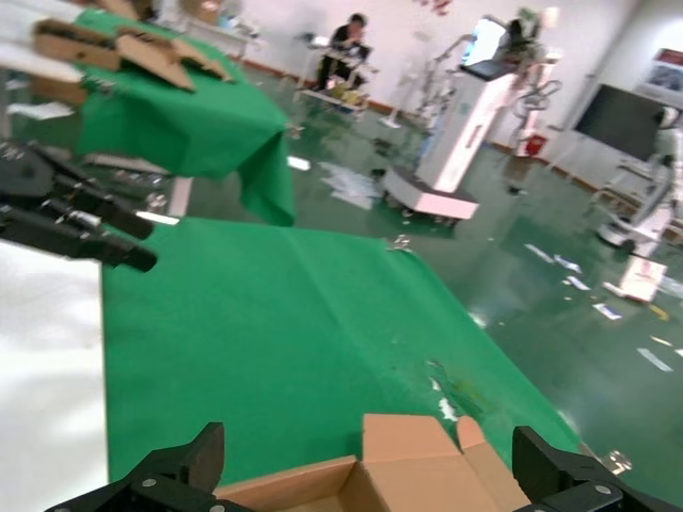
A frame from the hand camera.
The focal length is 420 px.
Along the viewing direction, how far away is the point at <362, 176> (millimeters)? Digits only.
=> 3595
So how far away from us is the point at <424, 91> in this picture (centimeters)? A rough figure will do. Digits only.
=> 534
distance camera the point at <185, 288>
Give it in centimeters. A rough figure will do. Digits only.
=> 56
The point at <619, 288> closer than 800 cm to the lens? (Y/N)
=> Y
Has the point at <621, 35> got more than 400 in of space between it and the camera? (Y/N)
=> N
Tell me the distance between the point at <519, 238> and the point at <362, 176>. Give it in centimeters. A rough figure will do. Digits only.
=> 152
